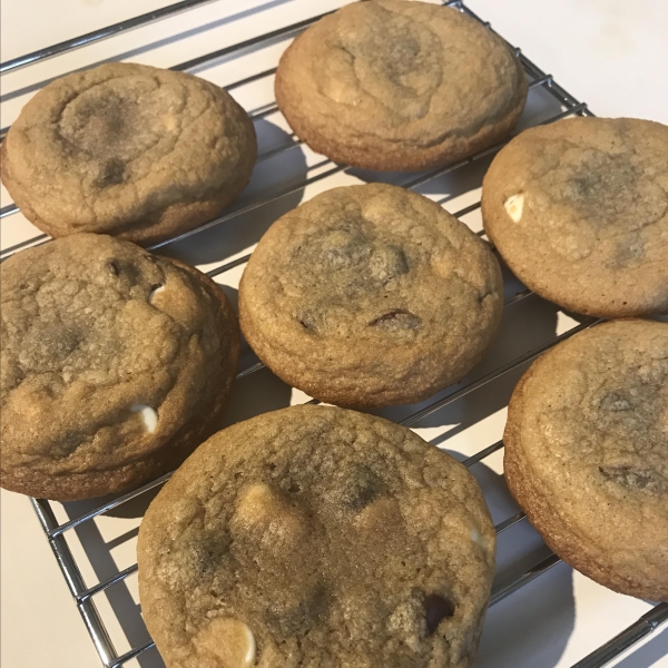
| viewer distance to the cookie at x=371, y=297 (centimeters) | 26.1 |
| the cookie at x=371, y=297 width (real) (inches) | 2.9 |
